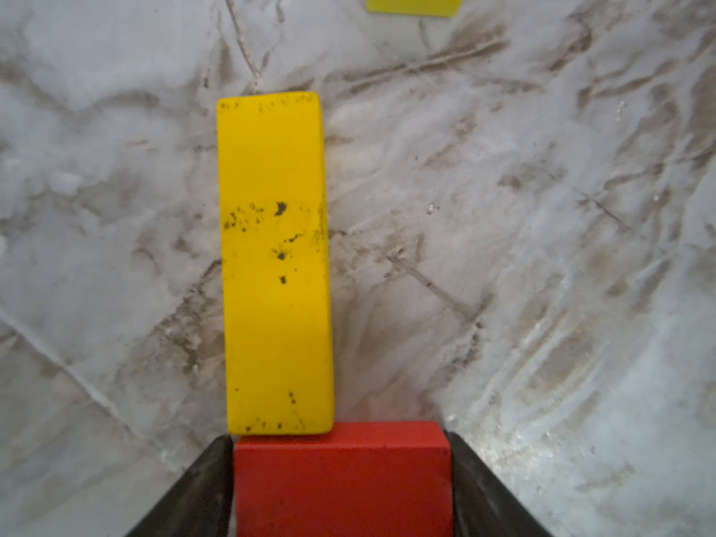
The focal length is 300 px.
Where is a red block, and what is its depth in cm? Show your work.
Location: (343, 479)
Endpoints: (234, 479), (451, 479)
Span in the image = 451 - 234 = 217 px
Physical span ≈ 5.7 cm
Depth = focal length * physical span / span in the image = 300 * 5.7 / 217 = 7.9 cm
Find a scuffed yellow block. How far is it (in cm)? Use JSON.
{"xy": [276, 260], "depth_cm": 8.4}
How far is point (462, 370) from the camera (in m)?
0.095
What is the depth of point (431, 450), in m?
0.078
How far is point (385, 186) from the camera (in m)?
0.097
